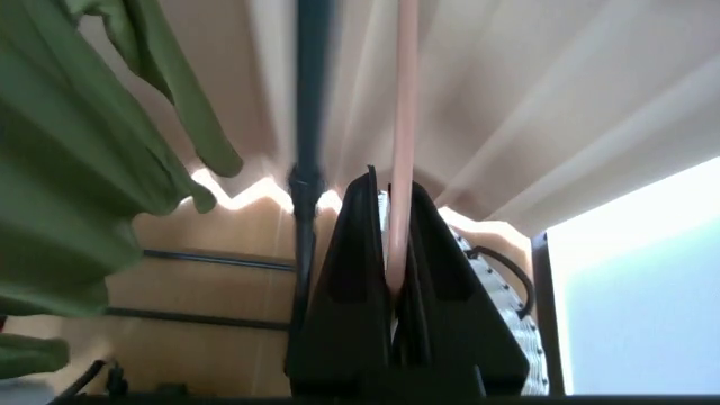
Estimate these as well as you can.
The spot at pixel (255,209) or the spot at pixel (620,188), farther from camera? spot at pixel (255,209)
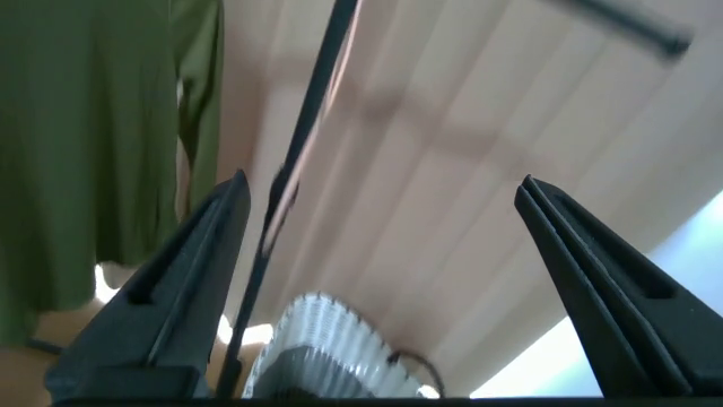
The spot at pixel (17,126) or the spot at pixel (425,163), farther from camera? spot at pixel (425,163)
